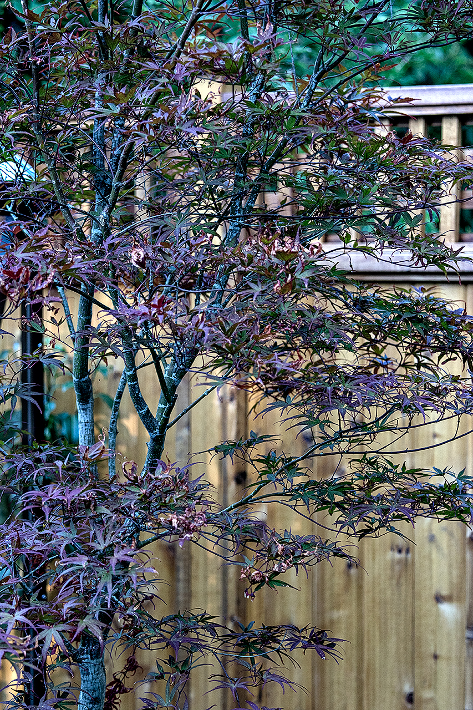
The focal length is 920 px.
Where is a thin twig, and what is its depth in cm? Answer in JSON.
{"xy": [114, 424], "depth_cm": 171.4}
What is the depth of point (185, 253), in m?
1.366
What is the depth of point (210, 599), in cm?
203.8
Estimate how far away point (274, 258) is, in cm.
131.1
